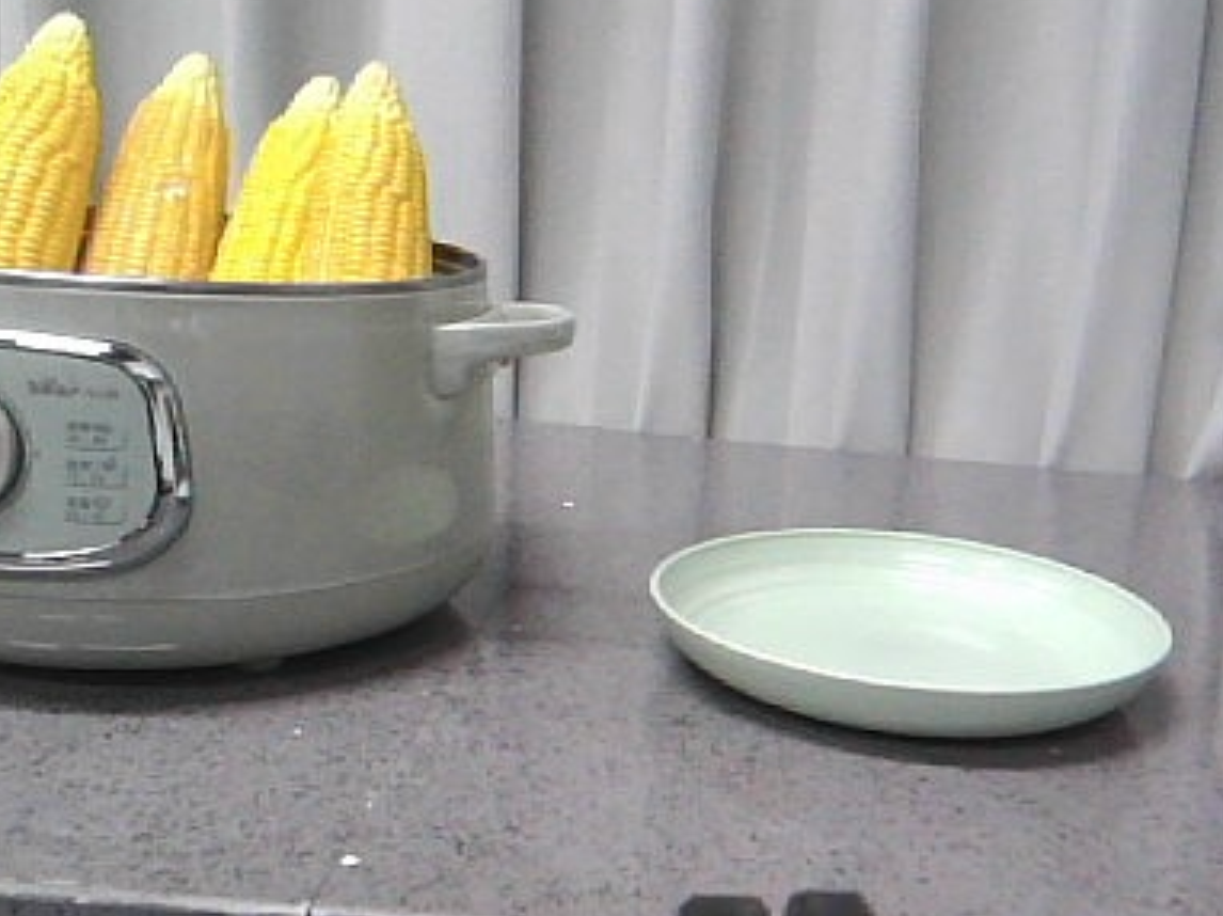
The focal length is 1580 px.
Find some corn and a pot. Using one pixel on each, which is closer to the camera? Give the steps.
Corn: at (17, 203), depth: about 59.8 cm
Pot: at (36, 466), depth: about 47.6 cm
Depths: 47.6 < 59.8
Closer: pot
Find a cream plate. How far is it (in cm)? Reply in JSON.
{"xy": [850, 626], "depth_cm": 64.0}
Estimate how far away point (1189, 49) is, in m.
0.932
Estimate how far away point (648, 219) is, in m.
0.984
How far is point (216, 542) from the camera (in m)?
0.500
